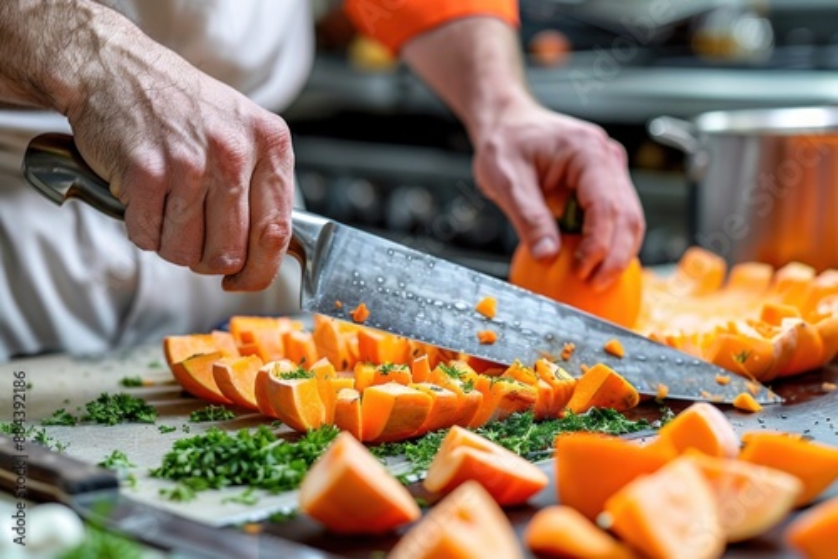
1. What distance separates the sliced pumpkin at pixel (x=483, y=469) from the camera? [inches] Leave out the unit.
28.6
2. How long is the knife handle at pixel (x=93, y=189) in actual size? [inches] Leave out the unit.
5.3
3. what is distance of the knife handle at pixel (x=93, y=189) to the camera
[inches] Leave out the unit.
33.3
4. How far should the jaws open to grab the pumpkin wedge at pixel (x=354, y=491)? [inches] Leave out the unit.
1.6
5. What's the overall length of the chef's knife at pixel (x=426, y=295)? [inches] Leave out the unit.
14.2
